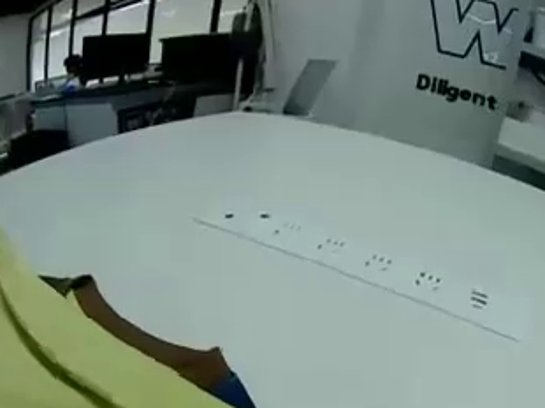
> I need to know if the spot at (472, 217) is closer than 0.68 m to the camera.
yes
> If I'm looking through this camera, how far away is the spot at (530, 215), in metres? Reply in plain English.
In this image, the depth of the spot at (530, 215) is roughly 0.47 m.
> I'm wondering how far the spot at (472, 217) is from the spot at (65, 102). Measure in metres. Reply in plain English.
Taking depth into account, the spot at (65, 102) and the spot at (472, 217) are 2.47 m apart.
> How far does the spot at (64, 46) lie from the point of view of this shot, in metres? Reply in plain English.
The depth at the spot at (64, 46) is 4.90 m.
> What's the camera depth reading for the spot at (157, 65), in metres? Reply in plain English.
The spot at (157, 65) has a depth from the camera of 3.58 m.
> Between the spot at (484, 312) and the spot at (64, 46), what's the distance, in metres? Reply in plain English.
The spot at (64, 46) lies at a distance from the spot at (484, 312) of about 6.47 m.
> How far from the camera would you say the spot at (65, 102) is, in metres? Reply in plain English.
The camera sees the spot at (65, 102) at a depth of 2.13 m.
